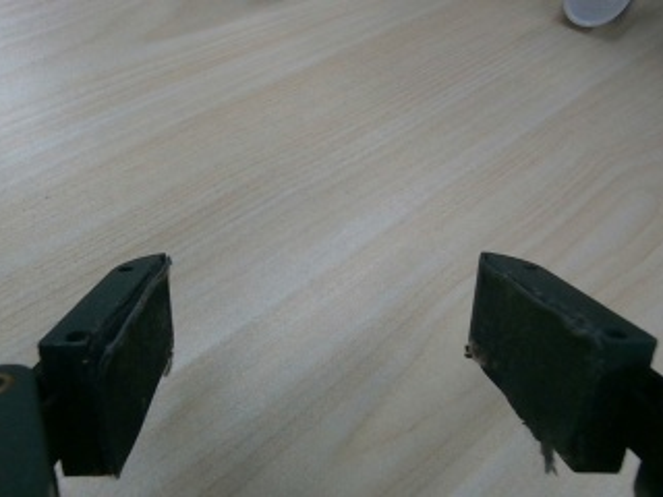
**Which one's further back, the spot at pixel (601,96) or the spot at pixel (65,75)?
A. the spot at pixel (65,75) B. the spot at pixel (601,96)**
B

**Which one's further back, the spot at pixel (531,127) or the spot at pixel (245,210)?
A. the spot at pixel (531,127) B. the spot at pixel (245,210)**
A

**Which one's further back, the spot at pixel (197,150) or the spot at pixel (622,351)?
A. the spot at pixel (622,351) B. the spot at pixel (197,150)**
B

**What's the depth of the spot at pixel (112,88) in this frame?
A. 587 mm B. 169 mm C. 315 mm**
B

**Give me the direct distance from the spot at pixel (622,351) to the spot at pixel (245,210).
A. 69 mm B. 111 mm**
B

